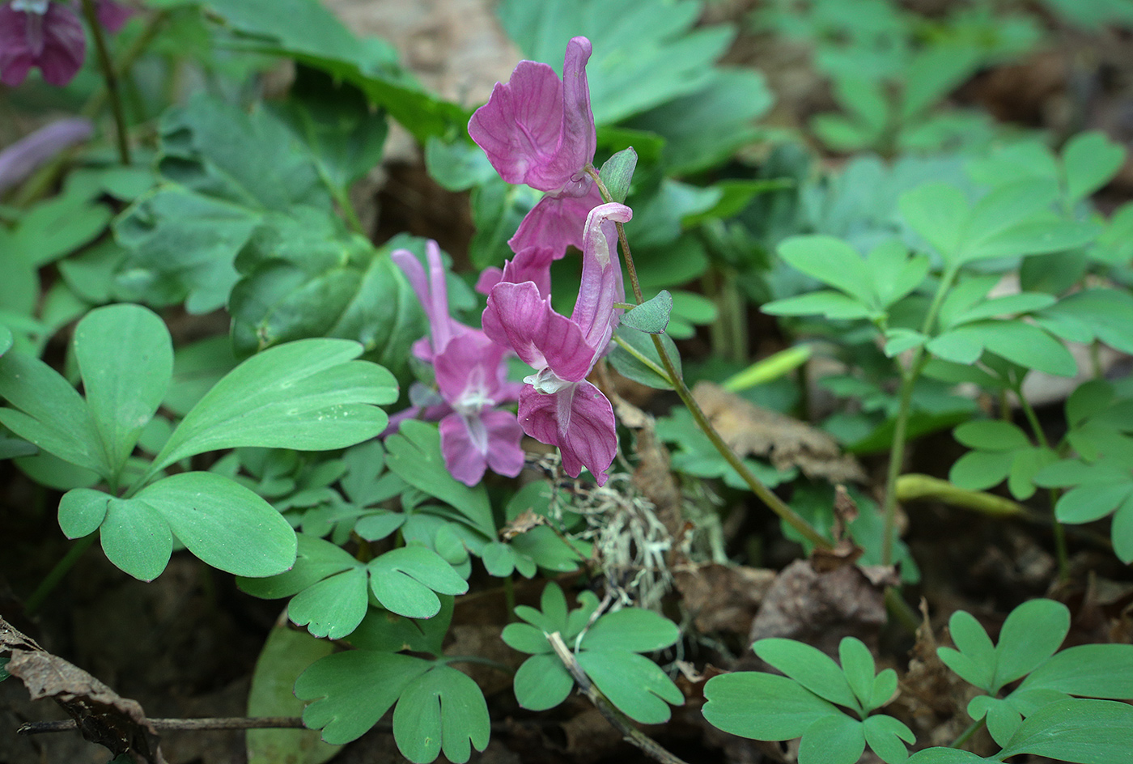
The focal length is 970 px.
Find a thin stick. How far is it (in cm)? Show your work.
Pixel: (184, 723)
Edge pixels: (16, 730), (302, 721)
Size in the image = √((302 - 16)² + (730 - 721)²) = 286 px
Physical size ≈ 2.5 cm
Distance from the camera = focal length · physical size / size in the image = 970 · 2.5 / 286 = 8.5 cm
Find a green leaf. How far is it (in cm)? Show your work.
Pixel: (289, 402)
Edge pixels: (158, 455), (391, 378)
Size in the image = √((391 - 158)² + (455 - 378)²) = 245 px
Physical size ≈ 2.2 cm
Distance from the camera = focal length · physical size / size in the image = 970 · 2.2 / 245 = 8.7 cm
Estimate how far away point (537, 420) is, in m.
0.080
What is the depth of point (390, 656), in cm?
8.5
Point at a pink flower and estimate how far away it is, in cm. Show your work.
Pixel: (568, 350)
Edge pixels: (568, 474), (591, 211)
Size in the image = √((591 - 568)² + (474 - 211)²) = 264 px
Physical size ≈ 2.1 cm
Distance from the camera = focal length · physical size / size in the image = 970 · 2.1 / 264 = 7.7 cm
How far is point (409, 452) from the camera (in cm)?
9.2
